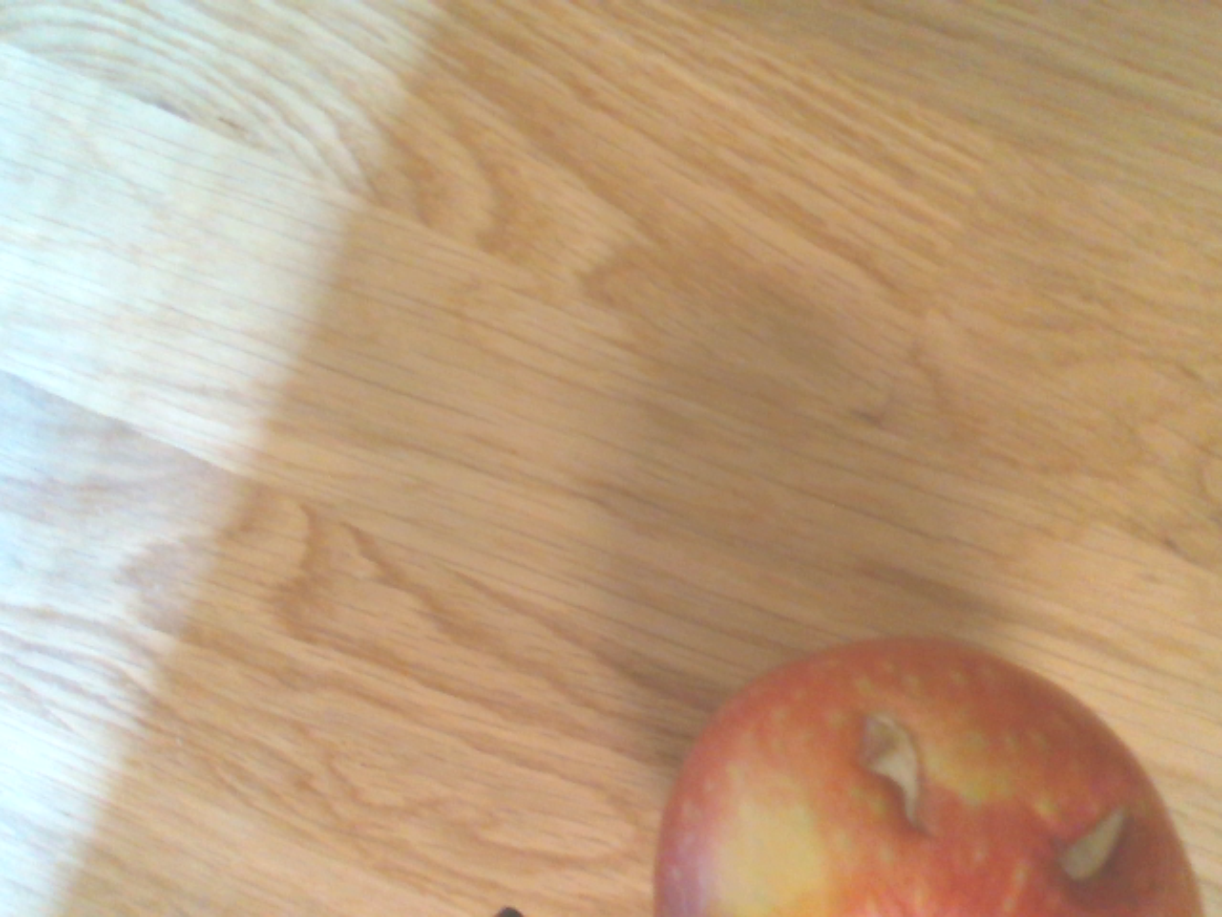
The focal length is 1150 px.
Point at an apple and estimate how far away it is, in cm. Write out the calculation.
Position in the image: (928, 793)
Endpoints: (676, 777), (1146, 777)
Size in pixels = 1146 - 676 = 470 px
True size ≈ 6.0 cm
Depth = focal length · true size / size in pixels = 1150 · 6.0 / 470 = 14.7 cm
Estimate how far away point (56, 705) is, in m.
0.199
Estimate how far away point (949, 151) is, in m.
0.198
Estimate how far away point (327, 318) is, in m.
0.199
